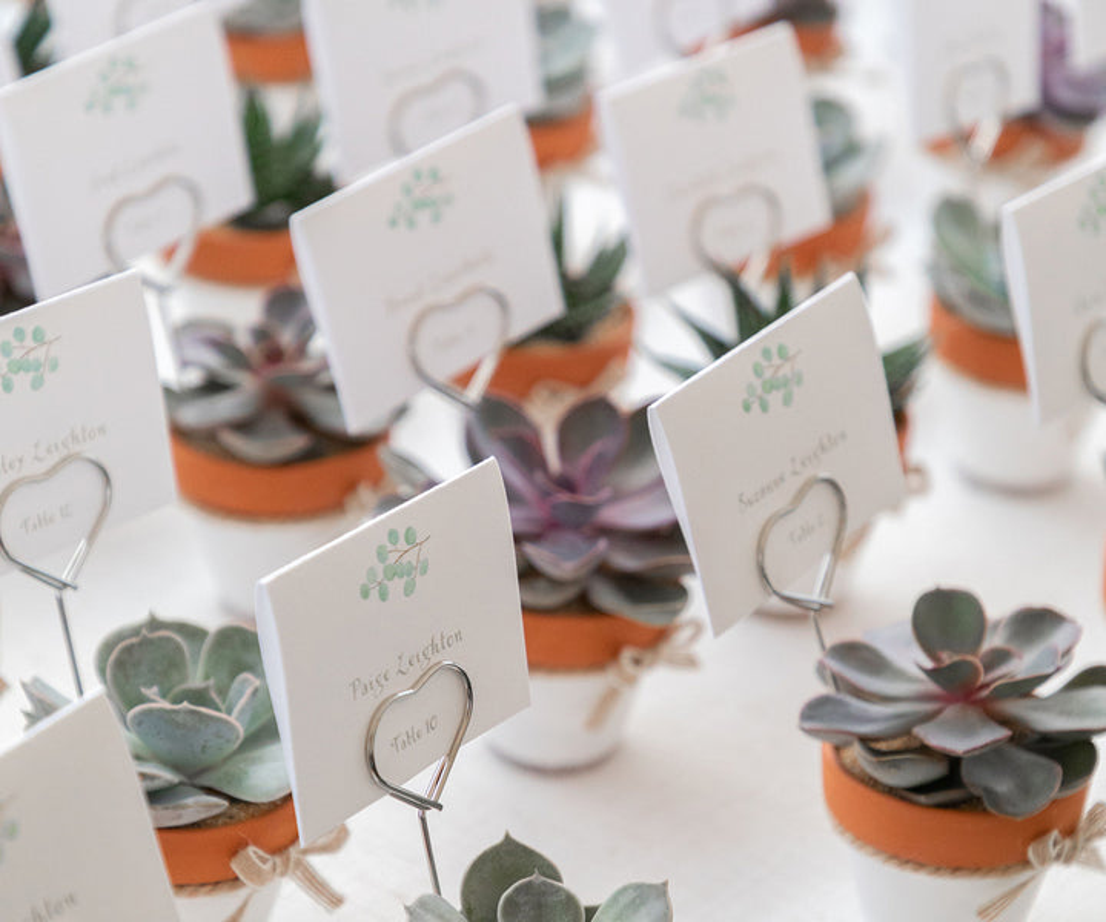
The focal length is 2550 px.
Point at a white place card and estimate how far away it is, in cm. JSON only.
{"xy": [392, 643], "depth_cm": 58.4}
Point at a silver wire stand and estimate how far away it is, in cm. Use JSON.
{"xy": [443, 766], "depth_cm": 60.7}
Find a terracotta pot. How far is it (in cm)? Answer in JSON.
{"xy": [570, 690], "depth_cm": 68.6}
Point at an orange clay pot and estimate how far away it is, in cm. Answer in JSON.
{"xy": [939, 824], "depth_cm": 60.6}
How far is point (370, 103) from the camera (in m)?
0.837
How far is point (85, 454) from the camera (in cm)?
65.0
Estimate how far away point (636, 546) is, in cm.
67.9
